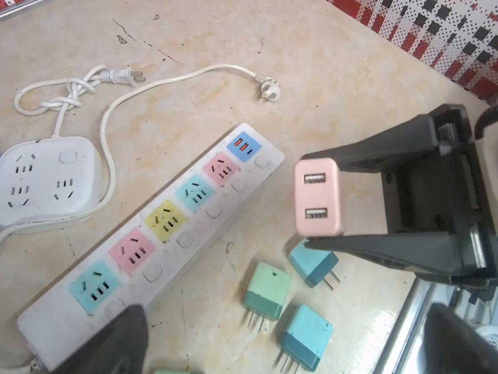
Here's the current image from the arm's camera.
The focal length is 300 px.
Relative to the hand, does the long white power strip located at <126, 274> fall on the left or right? Hmm, left.
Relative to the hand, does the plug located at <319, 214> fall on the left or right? Hmm, right.
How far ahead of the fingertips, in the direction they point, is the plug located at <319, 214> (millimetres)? That'd be 68 millimetres.
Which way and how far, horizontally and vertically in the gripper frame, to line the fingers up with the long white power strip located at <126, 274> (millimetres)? It's 157 millimetres to the left and 146 millimetres down.
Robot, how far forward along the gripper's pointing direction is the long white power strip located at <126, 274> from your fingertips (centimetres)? Roughly 15.4 centimetres ahead of the tips.
